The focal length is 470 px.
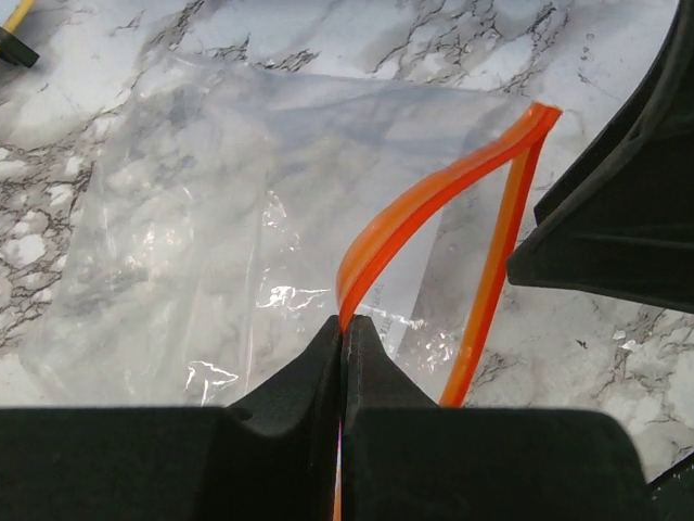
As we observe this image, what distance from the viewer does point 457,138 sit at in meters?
0.339

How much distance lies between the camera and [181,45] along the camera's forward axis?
374 millimetres

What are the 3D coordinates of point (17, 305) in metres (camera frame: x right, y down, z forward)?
(-0.233, 0.032, 0.342)

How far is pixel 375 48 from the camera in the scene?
14.15 inches

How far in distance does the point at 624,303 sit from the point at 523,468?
32.6 centimetres

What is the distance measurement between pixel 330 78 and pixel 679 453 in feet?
1.150

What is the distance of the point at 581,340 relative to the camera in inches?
11.95

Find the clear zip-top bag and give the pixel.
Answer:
(200, 228)

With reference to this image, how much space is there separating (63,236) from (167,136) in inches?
4.11

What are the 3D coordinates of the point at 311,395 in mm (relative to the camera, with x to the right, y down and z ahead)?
(-6, 24, 84)

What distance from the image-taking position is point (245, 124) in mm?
356

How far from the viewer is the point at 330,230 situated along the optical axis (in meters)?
0.334

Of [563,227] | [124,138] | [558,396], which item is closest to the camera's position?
[563,227]

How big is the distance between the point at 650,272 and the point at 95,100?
38.8 cm

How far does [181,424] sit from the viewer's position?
34mm

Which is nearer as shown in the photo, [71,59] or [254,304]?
[254,304]

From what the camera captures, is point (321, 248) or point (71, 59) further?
point (71, 59)

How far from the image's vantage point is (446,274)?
320 mm
